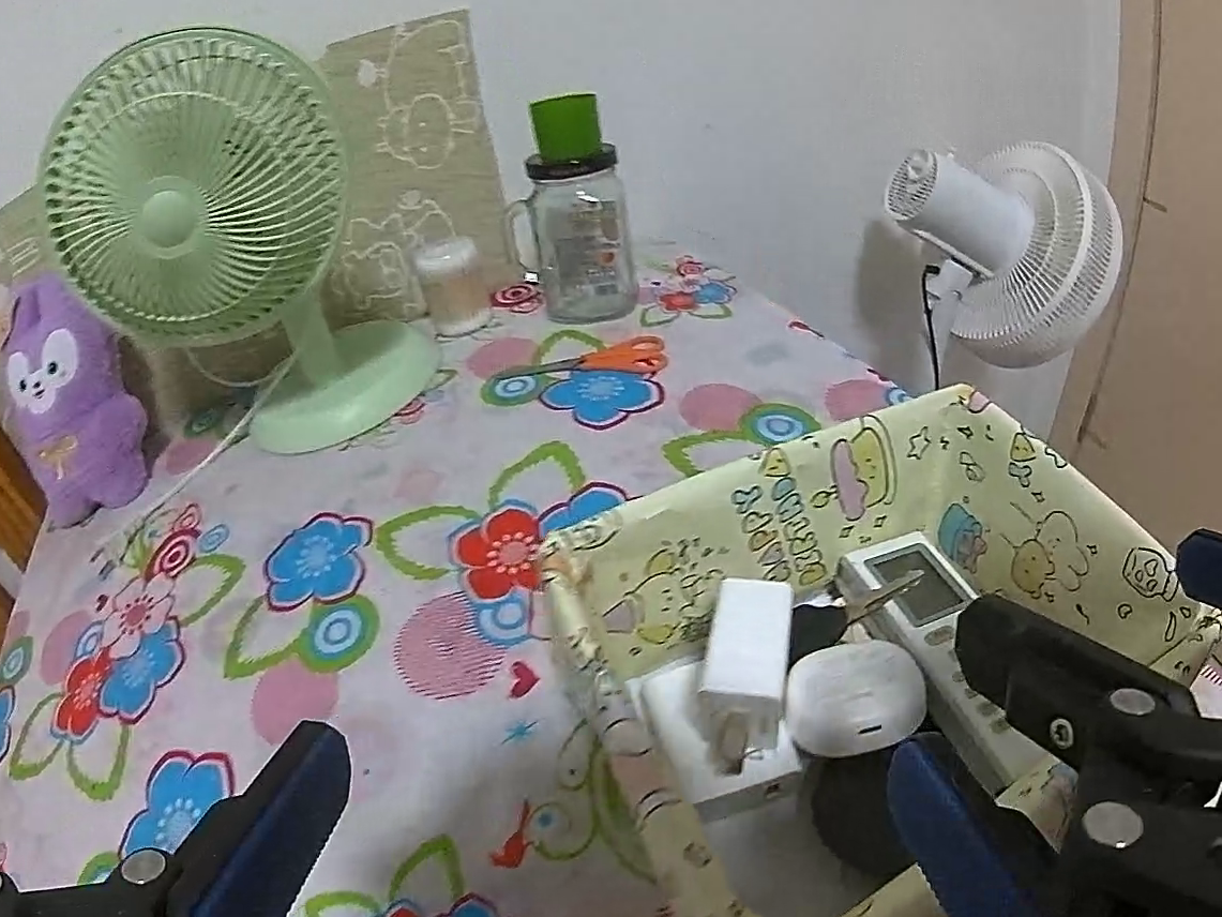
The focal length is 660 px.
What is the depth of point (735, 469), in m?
0.226
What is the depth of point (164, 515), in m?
0.430
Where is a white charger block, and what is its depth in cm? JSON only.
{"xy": [741, 693], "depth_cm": 19.3}
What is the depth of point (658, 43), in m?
0.502
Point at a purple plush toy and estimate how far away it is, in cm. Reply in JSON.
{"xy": [80, 423], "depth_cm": 40.3}
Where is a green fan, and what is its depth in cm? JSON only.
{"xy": [193, 166], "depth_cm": 26.1}
